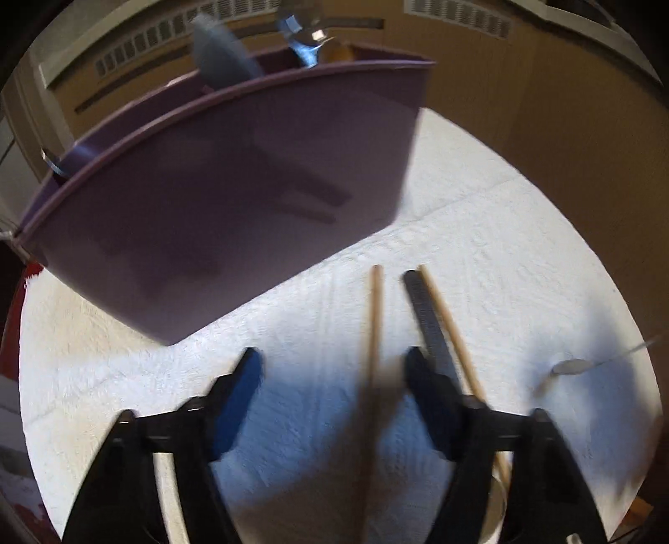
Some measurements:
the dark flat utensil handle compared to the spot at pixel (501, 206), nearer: the dark flat utensil handle
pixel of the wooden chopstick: (373, 331)
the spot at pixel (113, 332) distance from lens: 12.6 cm
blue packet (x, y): no blue packet in this image
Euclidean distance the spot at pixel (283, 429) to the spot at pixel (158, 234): 9.8 cm
